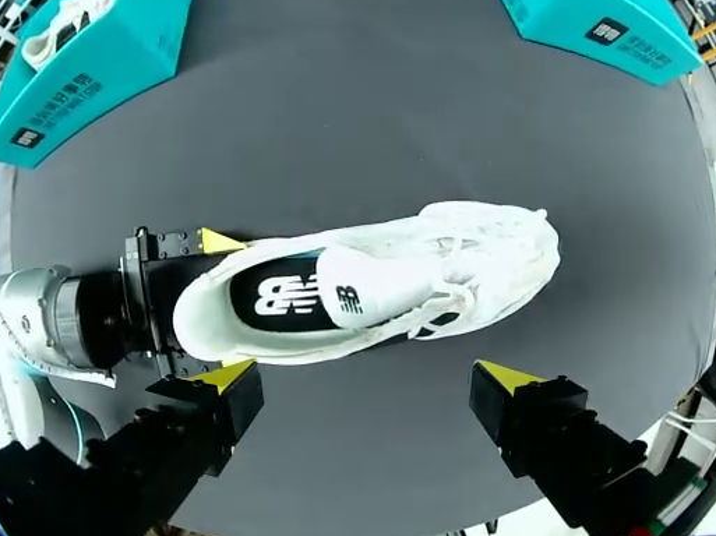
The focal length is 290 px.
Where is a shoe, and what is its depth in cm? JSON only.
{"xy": [444, 271], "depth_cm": 17.5}
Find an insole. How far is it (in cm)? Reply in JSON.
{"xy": [277, 298], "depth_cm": 21.2}
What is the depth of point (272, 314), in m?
0.213
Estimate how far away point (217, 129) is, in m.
0.241
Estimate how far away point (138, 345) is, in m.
0.181
